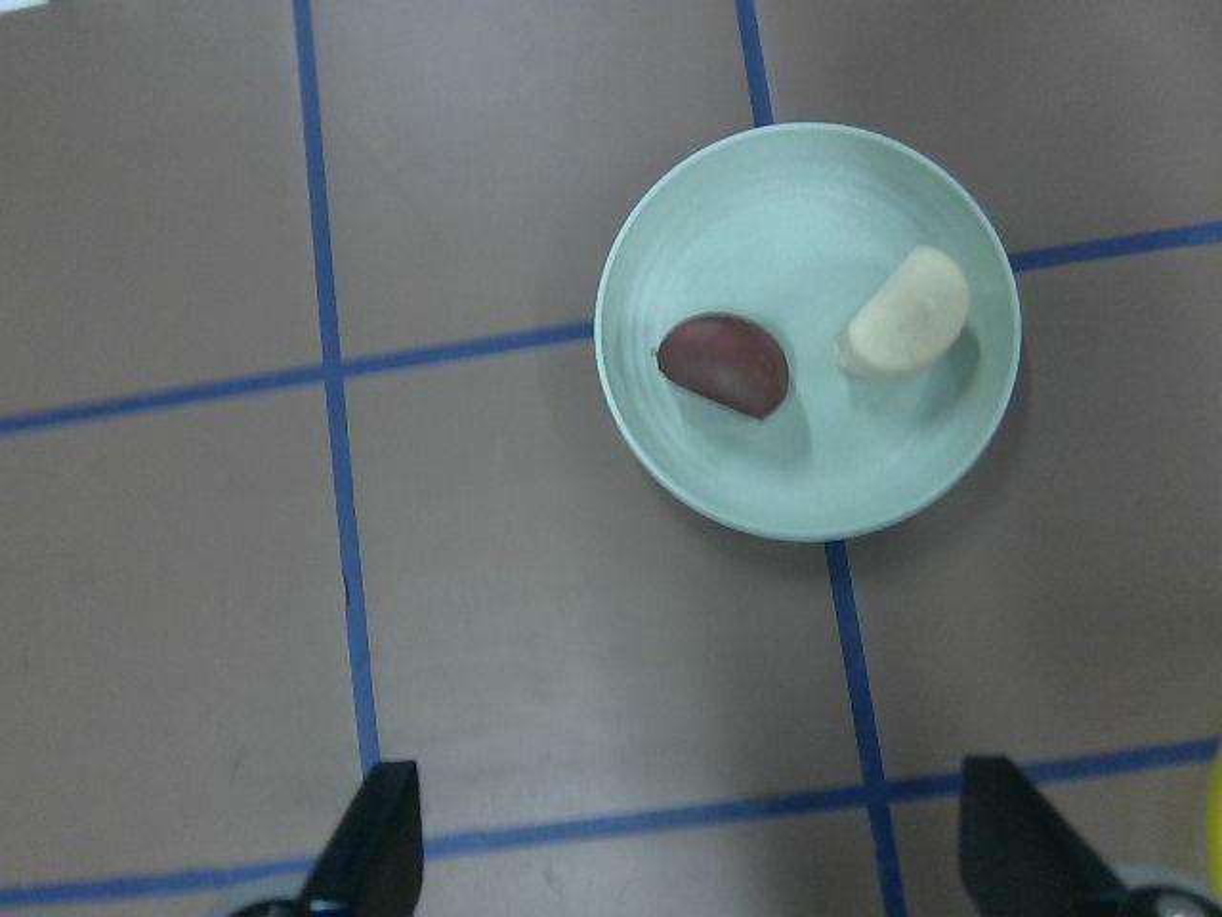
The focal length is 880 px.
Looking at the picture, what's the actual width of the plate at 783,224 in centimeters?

19.9 cm, roughly.

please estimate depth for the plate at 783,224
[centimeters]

Depth: 44.8 cm.

